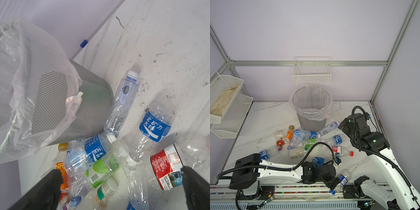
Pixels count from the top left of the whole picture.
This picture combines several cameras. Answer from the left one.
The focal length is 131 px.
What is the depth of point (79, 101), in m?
0.28
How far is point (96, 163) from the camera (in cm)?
37.5
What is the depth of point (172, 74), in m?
0.36
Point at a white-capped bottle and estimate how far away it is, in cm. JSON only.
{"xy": [121, 99], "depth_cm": 38.0}
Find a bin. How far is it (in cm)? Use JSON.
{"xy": [77, 99], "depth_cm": 27.7}
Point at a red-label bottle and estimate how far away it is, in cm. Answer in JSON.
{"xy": [168, 164], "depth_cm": 29.2}
